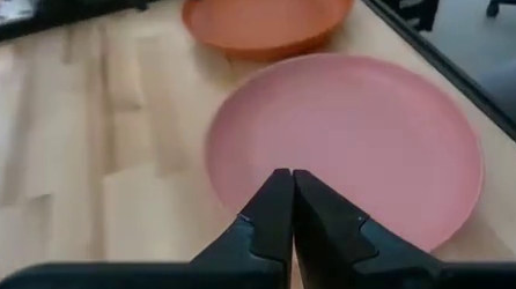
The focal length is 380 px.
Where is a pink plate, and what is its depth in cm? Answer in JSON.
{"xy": [340, 116], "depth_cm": 32.6}
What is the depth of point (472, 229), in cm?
24.6
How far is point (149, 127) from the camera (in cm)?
34.5
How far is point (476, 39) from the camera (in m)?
1.678
